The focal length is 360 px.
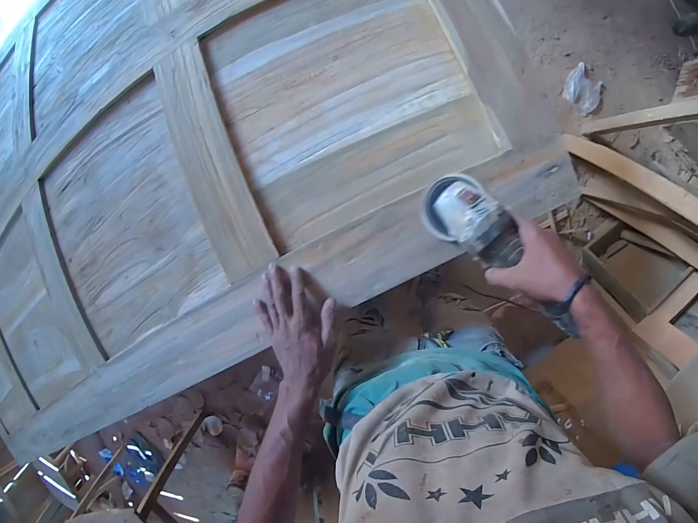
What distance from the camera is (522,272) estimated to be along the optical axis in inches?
14.83

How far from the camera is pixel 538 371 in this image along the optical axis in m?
1.38

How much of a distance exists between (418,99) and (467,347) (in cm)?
41.1

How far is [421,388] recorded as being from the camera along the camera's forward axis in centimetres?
38.9

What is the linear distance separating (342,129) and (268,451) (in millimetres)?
454

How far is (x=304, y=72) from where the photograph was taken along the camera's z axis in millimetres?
486

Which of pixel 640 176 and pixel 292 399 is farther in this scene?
pixel 640 176

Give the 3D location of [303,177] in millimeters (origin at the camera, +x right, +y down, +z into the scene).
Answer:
(-71, -123, 518)

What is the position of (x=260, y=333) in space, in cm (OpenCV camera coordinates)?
(-14.5, 11.2, 54.6)

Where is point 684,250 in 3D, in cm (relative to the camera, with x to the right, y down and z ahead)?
(142.9, -4.9, 102.5)

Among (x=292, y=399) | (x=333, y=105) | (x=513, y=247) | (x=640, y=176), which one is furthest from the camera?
(x=640, y=176)

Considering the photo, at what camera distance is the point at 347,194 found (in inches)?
20.60

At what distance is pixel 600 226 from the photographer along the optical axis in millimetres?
1366

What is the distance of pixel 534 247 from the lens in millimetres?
372

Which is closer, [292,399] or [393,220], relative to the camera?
[292,399]

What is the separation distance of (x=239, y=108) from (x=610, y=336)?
23.24 inches

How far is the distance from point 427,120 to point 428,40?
0.14 m

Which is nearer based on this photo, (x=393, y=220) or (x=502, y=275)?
(x=502, y=275)

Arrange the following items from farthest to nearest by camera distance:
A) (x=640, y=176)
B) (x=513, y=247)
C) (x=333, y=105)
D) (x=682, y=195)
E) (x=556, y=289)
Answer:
(x=640, y=176), (x=682, y=195), (x=333, y=105), (x=513, y=247), (x=556, y=289)

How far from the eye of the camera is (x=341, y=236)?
20.29 inches

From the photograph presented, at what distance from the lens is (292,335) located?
18.92 inches

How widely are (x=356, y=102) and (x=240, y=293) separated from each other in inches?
13.07

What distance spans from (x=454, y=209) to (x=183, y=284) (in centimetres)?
43.8
